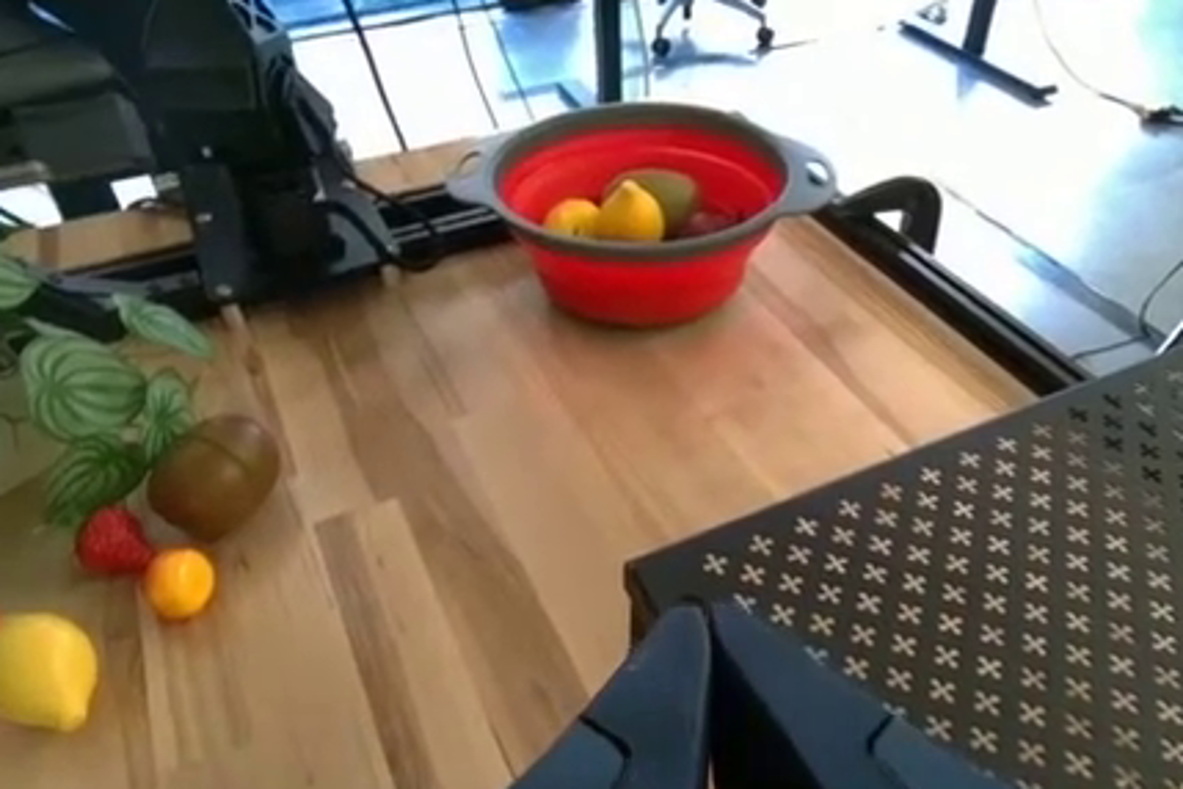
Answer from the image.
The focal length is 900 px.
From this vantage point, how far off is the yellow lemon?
36.7 cm.
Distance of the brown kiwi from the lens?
44.9 cm.
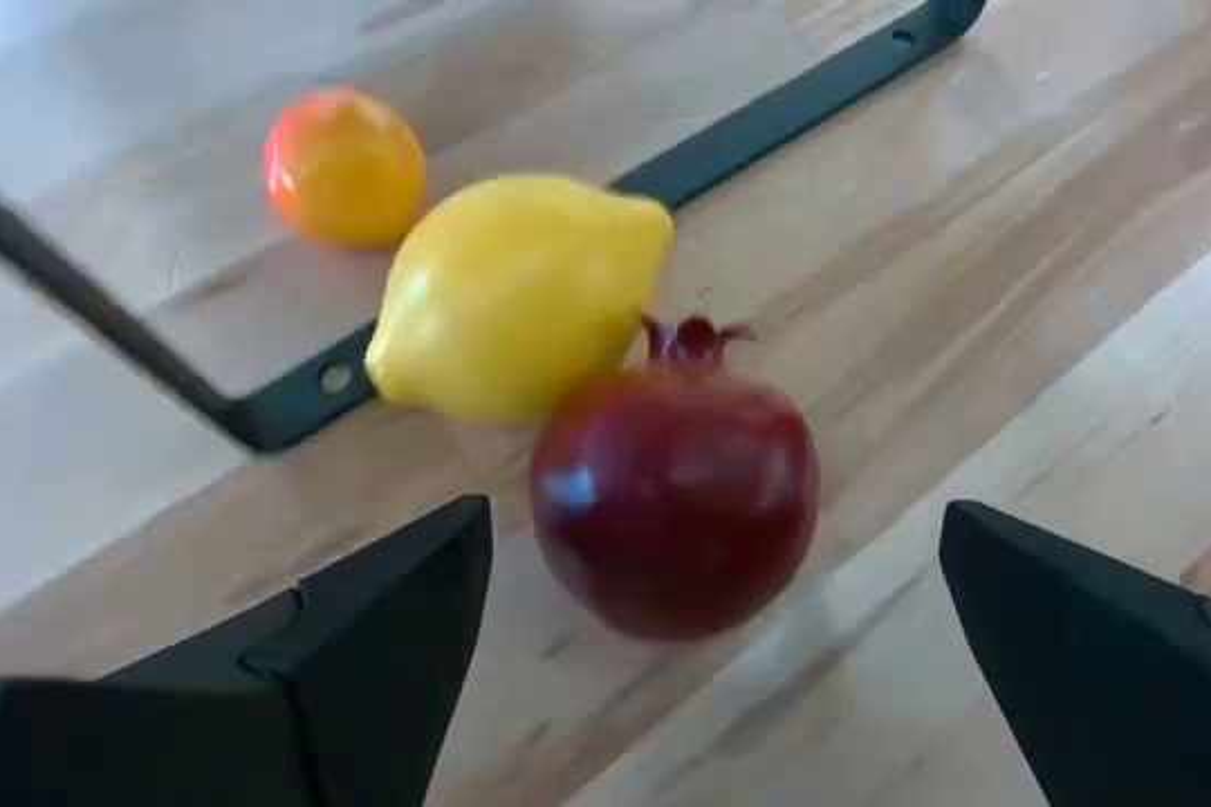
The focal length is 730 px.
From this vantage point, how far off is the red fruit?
10.8 cm.
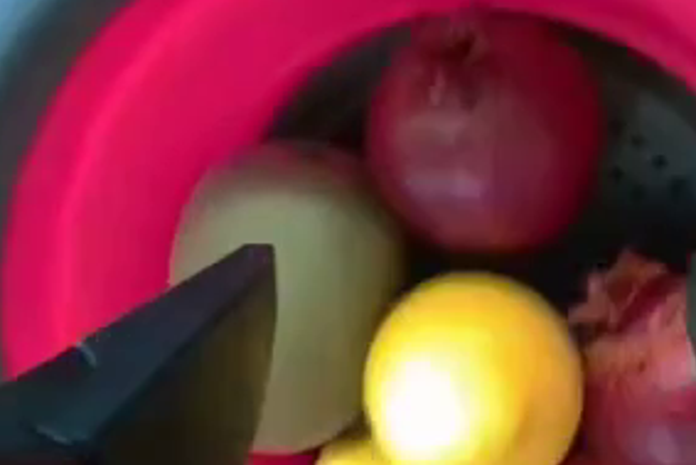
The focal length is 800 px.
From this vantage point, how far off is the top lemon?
13.9 cm.
